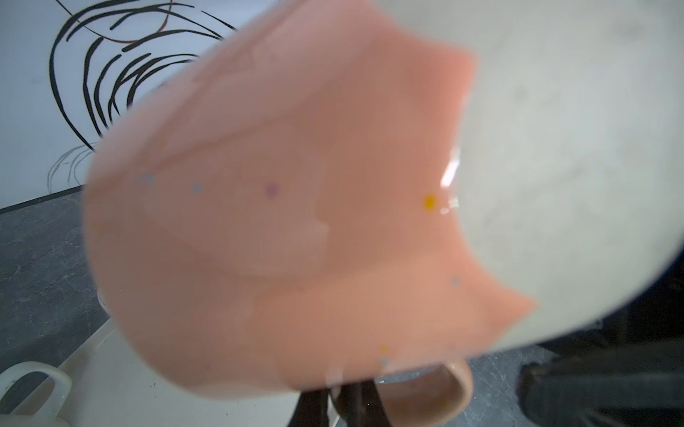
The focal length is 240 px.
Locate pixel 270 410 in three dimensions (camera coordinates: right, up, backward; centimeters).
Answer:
(-7.3, -19.0, -25.2)

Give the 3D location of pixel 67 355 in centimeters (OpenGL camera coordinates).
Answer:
(-30.9, -14.6, -27.1)

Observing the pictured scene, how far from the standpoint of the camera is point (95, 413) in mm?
245

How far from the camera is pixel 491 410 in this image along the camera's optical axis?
0.262 m

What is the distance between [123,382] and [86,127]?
1.134 feet

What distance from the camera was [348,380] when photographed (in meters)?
0.071

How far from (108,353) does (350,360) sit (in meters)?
0.349

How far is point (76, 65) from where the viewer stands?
0.313 m

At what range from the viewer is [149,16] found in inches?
12.18

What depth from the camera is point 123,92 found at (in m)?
0.352

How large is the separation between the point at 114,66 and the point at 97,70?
0.020 meters

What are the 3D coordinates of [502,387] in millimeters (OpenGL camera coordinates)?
(185, -181, -272)

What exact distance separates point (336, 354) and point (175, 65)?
0.453 meters

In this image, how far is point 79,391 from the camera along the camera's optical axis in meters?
0.253

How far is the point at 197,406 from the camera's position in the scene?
25.1 centimetres

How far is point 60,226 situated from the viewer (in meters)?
0.347

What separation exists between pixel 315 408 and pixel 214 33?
0.452 metres
